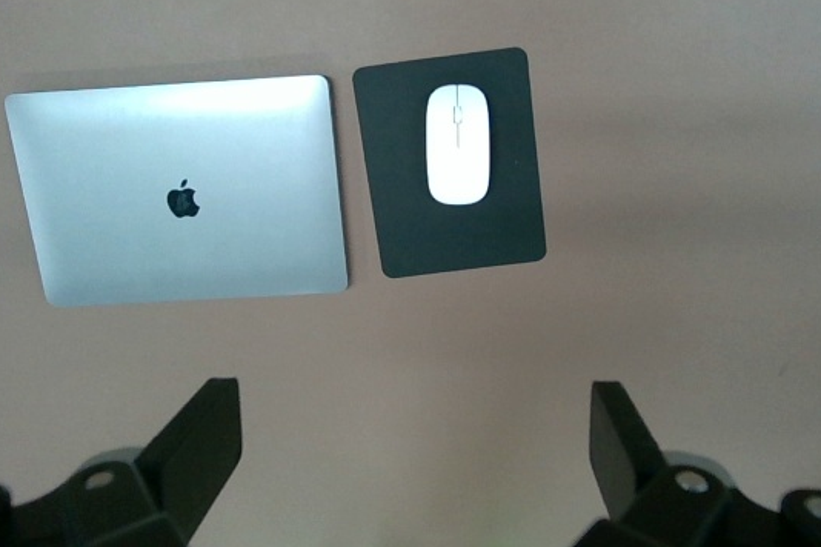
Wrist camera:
As seen by the hand camera, should the hand move up or down to line up on the mouse? Reply in plain English.
Answer: In the wrist camera frame, the gripper points at the mouse by going up.
how much do we shift the wrist sideways to center the fingers on the mouse
Reply in plain English.
Answer: The lateral shift required before the jaws line up with the mouse is 1.6 cm to the right.
Range to the mouse? Reply in plain English.
Answer: The estimated depth of the mouse from the camera is 54.7 cm.
